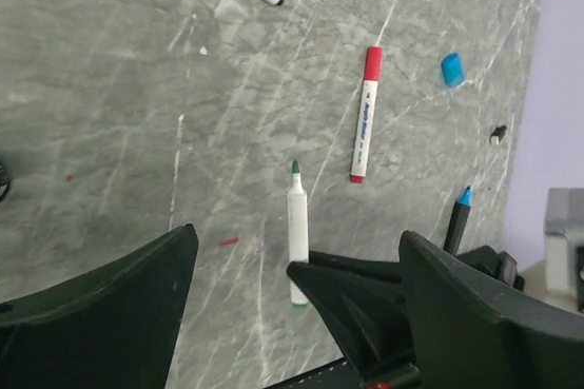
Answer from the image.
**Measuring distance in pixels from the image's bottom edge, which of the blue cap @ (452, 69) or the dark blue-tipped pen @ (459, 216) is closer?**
The dark blue-tipped pen.

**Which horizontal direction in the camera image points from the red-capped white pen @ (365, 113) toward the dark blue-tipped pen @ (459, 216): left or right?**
Right.

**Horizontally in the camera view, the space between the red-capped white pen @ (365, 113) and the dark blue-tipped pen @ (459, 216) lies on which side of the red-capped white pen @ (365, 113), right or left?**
Right.

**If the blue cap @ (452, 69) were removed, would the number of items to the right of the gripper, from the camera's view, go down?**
Yes.

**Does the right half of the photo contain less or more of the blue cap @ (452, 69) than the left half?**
More.

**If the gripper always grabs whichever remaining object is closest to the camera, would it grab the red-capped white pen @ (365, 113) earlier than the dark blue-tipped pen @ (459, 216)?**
Yes.

